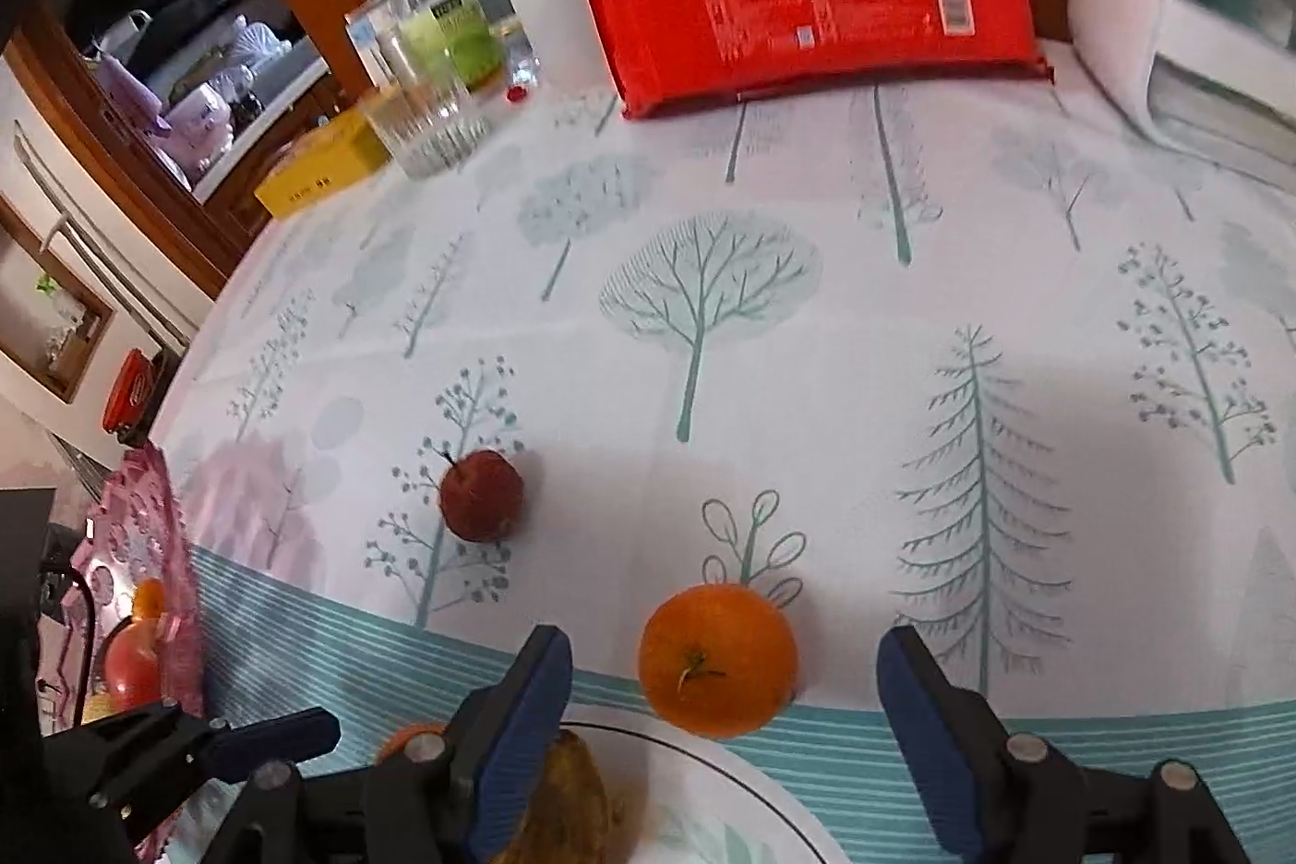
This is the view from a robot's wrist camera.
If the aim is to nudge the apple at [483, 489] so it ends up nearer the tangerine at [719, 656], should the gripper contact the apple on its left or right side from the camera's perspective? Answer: left
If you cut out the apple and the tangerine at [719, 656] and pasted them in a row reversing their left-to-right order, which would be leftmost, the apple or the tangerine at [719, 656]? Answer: the tangerine
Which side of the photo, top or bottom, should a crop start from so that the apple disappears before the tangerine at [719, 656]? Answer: top
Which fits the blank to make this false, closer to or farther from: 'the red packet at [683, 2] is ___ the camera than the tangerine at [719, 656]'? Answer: closer to
